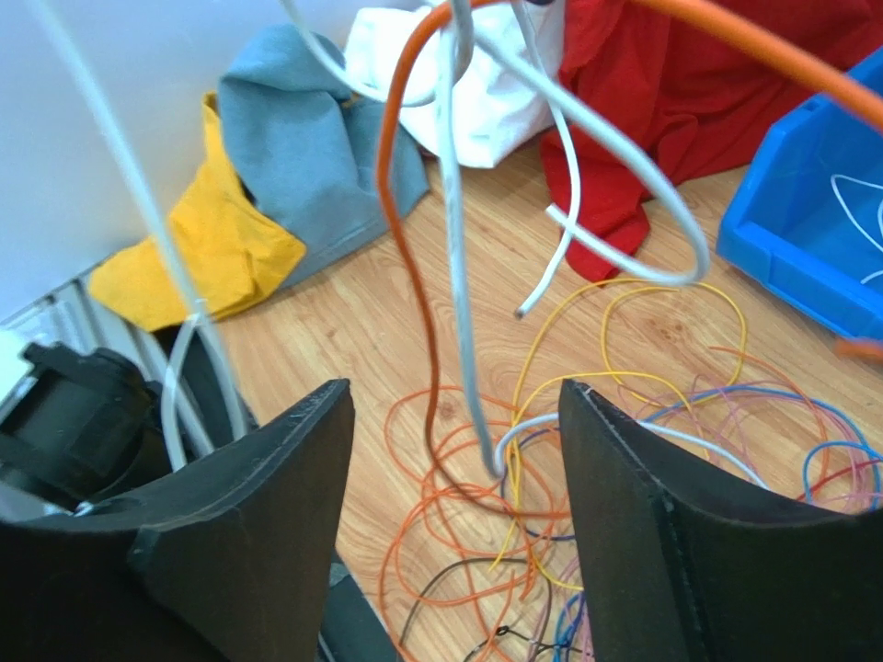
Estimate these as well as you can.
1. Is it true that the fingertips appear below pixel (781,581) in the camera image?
No.
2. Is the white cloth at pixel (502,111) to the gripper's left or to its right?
The answer is right.
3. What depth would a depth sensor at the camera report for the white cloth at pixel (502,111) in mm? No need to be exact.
Around 450 millimetres.
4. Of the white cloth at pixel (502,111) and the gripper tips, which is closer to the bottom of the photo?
The gripper tips are closer to the bottom edge than the white cloth at pixel (502,111).
